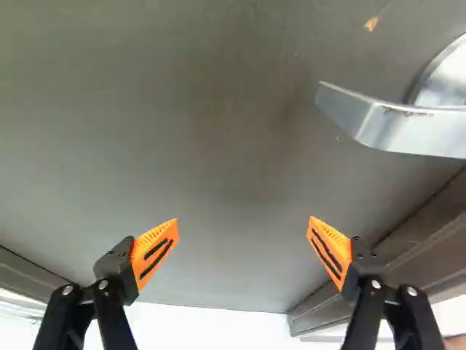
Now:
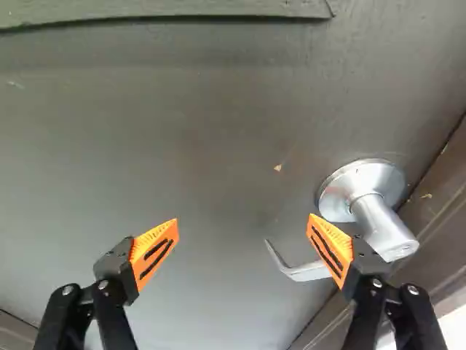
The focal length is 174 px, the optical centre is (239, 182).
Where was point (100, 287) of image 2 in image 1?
on the gripper
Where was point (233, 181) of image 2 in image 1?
[293, 53]
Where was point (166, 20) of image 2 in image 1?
out of view
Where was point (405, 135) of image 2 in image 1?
out of view
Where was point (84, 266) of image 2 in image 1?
[90, 198]
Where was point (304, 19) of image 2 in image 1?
out of view
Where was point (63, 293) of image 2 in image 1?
on the gripper
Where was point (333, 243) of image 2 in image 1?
on the gripper
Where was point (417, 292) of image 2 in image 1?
on the gripper
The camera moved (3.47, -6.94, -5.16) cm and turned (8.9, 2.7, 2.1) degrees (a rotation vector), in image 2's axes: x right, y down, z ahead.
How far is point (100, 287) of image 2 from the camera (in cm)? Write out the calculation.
Same point in image 1: it moves with the camera, so can't triangulate
Estimated depth ≈ 9.7 cm
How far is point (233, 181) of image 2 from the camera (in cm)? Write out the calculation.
Same point in image 1: (293, 53)
Lens distortion: small
Without the rotation = (293, 53) rotated by (-8.9, -2.7, -2.1) degrees = (276, 91)
Disparity in y = 91 − 181 = -90 px
Pixels from centre = 91 − 182 = -91 px
Depth = (focal length × move down − pixels from centre × move ahead) / disparity = (174 × (-6.94) − (-91) × (-5.16)) / (-90) = (-1207.56 − 469.56) / (-90) = -1677.12 / (-90) = 18.6 cm
